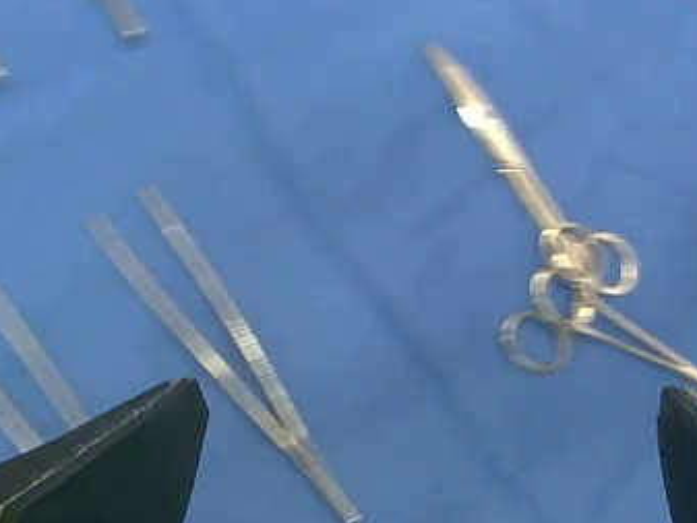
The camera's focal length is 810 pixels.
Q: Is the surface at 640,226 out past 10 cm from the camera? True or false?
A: true
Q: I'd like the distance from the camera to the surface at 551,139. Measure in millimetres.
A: Estimated at 345 mm.
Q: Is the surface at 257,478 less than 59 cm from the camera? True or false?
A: true
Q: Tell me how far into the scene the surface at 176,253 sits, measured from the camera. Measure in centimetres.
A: About 29.2 cm.
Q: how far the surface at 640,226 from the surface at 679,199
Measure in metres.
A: About 0.028 m.
